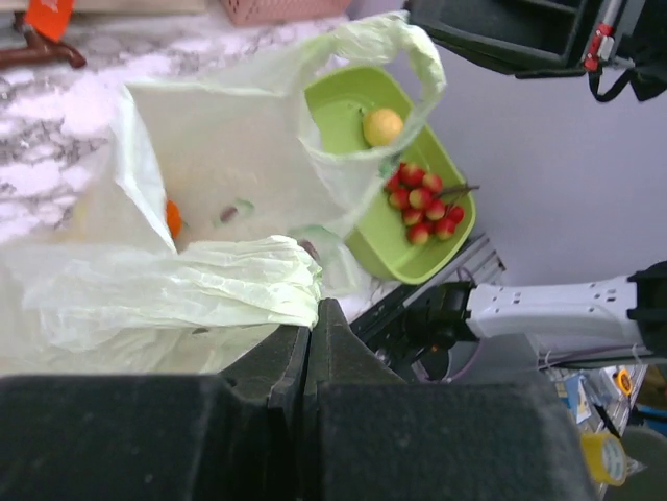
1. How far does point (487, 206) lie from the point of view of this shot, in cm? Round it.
84 centimeters from the camera.
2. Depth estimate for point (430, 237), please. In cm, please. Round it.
Its depth is about 75 centimeters.
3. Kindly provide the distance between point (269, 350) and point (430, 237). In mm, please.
approx 680 millimeters
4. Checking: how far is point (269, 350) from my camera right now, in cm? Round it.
I'd say 9 centimeters.
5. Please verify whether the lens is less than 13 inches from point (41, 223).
No
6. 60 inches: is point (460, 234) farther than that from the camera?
No
